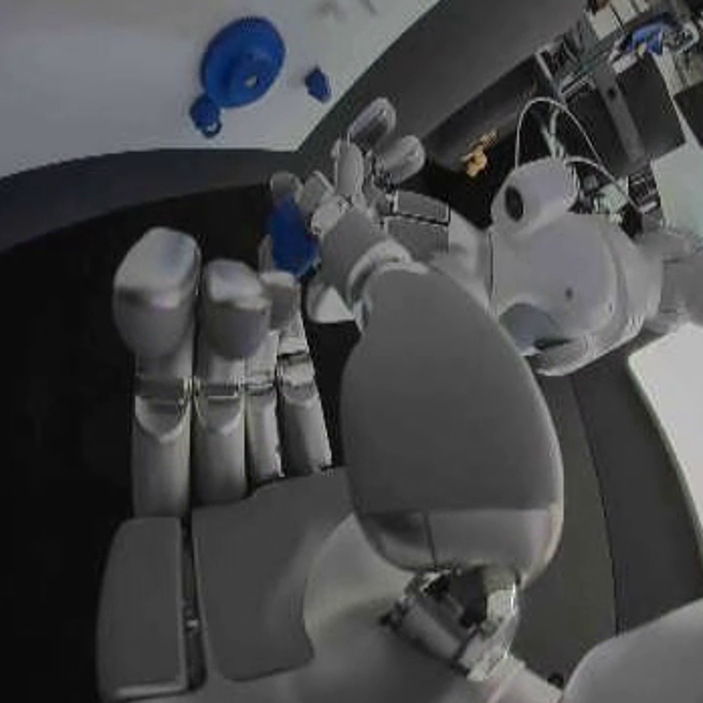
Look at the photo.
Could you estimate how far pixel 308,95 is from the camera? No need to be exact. In camera coordinates, pixel 308,95 has a depth of 21 cm.
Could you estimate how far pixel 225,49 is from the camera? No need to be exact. In camera coordinates, pixel 225,49 has a depth of 11 cm.
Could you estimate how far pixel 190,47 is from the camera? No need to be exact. In camera coordinates, pixel 190,47 has a depth of 10 cm.
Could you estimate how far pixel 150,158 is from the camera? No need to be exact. In camera coordinates, pixel 150,158 has a depth of 16 cm.
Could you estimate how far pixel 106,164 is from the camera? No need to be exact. In camera coordinates, pixel 106,164 has a depth of 13 cm.
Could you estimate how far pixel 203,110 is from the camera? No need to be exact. In camera coordinates, pixel 203,110 has a depth of 14 cm.
